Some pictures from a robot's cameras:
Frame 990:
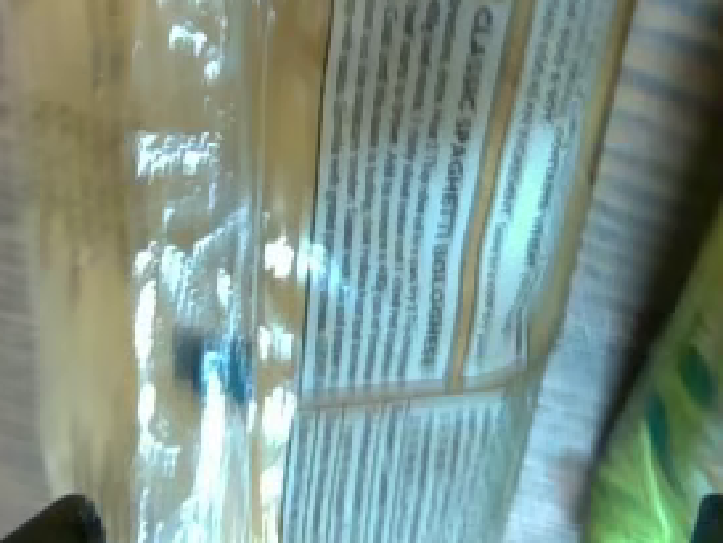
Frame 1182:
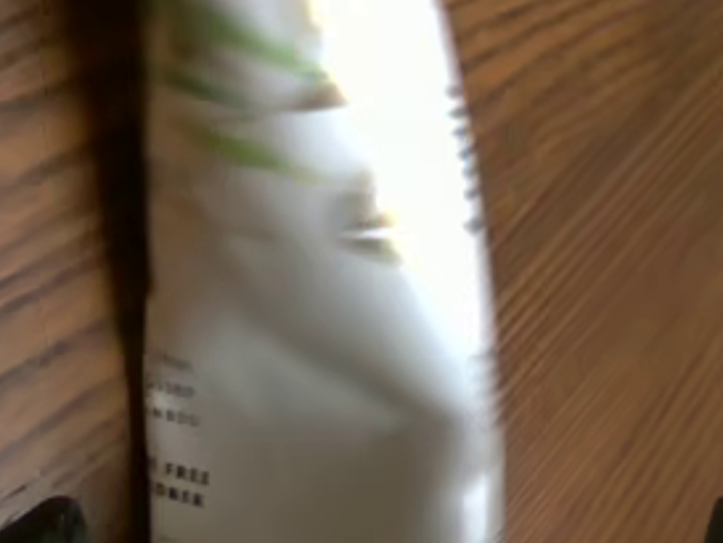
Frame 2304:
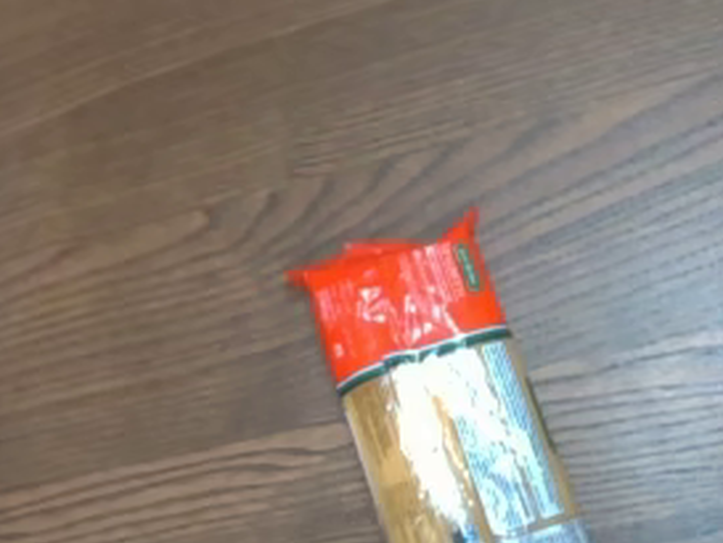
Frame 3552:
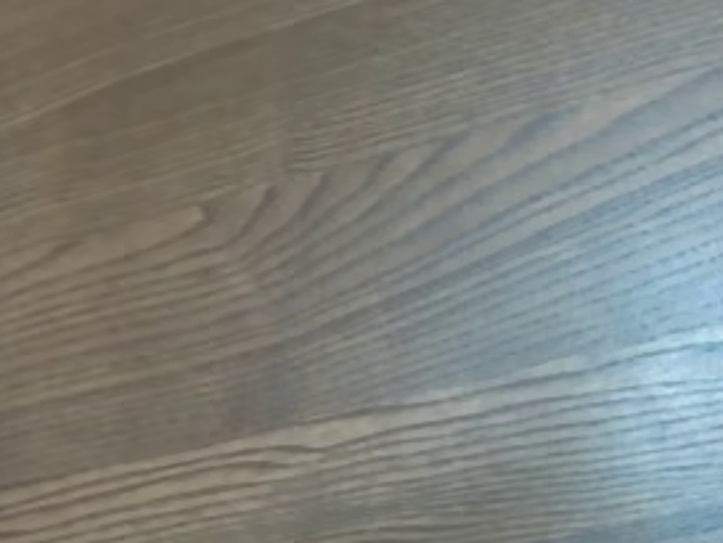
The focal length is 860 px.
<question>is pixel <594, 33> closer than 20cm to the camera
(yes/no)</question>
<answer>no</answer>
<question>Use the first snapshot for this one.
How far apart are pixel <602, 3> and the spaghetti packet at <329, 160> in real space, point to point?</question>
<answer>approx. 3.5cm</answer>
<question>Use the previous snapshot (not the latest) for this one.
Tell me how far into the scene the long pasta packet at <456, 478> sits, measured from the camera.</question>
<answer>approx. 35.2cm</answer>
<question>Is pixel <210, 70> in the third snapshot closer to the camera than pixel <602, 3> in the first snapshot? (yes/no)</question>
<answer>no</answer>
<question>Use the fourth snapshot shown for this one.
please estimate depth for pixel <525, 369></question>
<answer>approx. 39.1cm</answer>
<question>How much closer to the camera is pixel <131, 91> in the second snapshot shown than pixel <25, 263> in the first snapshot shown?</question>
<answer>3.3cm</answer>
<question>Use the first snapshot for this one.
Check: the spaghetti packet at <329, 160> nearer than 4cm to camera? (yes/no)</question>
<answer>no</answer>
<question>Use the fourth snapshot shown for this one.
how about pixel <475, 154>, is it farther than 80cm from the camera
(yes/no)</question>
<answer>no</answer>
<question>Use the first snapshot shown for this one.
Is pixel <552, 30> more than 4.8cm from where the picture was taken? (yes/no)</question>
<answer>yes</answer>
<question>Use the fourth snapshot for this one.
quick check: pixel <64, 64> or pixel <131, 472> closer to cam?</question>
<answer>pixel <131, 472></answer>
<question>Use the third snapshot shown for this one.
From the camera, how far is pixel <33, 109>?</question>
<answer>approx. 50.4cm</answer>
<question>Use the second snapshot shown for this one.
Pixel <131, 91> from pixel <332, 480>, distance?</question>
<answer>approx. 6.4cm</answer>
